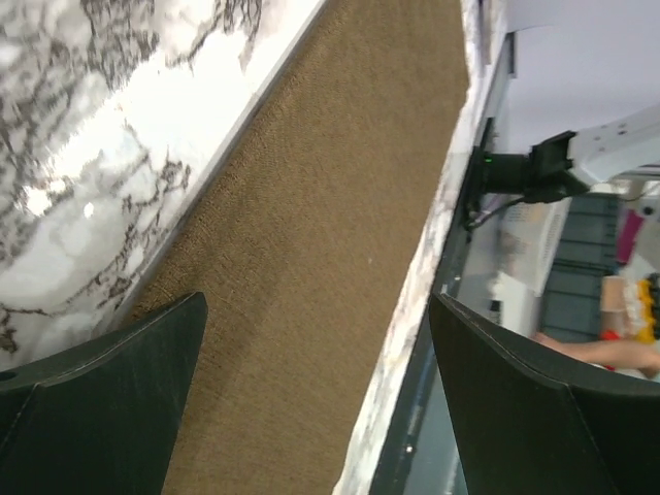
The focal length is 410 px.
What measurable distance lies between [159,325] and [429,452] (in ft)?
1.950

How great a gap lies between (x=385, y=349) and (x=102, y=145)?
295 mm

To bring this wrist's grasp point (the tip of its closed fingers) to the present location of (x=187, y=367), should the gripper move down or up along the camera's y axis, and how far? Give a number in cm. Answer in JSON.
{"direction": "down", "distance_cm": 1.9}

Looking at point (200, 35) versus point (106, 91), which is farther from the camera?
point (200, 35)

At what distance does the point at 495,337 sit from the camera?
10.0 centimetres

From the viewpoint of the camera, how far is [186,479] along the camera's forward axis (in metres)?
0.162

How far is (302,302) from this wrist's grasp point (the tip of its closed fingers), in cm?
7.6

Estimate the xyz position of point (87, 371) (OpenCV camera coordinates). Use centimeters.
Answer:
(-4.9, 2.4, 8.0)

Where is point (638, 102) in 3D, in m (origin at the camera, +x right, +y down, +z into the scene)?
(0.599, -0.293, 0.781)

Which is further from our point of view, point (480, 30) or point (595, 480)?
point (480, 30)

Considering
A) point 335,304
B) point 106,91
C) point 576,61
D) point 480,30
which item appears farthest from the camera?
point 576,61

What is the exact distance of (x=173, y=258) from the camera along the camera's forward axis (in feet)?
0.469

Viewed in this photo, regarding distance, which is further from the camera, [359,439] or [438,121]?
[438,121]

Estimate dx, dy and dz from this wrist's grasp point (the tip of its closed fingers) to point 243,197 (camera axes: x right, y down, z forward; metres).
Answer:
(-0.031, -0.042, 0.022)

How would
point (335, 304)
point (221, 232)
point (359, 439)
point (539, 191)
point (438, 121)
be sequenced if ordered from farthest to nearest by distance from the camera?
1. point (539, 191)
2. point (438, 121)
3. point (359, 439)
4. point (335, 304)
5. point (221, 232)

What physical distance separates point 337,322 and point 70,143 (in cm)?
19.0

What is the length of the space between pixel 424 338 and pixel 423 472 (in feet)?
0.780

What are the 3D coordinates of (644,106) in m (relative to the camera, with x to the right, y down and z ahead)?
(0.613, -0.287, 0.786)

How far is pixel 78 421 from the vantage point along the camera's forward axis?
77 millimetres

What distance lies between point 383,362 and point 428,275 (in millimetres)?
140

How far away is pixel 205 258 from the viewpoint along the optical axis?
0.156m

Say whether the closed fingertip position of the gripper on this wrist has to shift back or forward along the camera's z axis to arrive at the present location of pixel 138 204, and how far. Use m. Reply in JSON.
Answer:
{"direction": "back", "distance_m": 0.021}

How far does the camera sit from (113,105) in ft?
0.383

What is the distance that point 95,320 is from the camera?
12.1 centimetres

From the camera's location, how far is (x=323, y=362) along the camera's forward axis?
25.5 centimetres

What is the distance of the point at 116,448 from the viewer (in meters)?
0.090

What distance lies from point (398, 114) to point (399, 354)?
22.8cm
